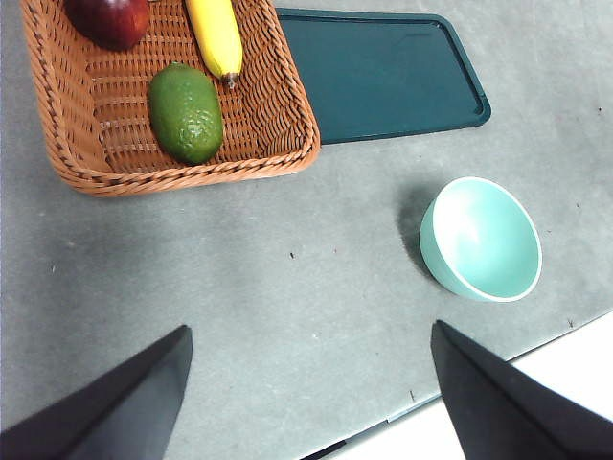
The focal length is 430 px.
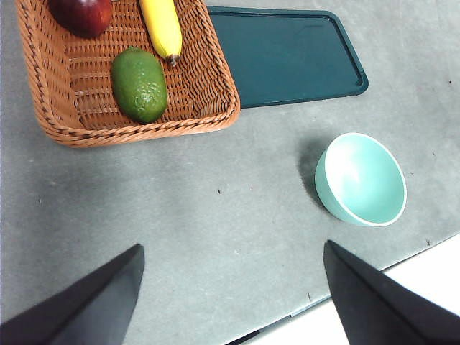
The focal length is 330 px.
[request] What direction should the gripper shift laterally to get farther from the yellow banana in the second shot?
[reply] right
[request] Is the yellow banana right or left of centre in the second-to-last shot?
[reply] left
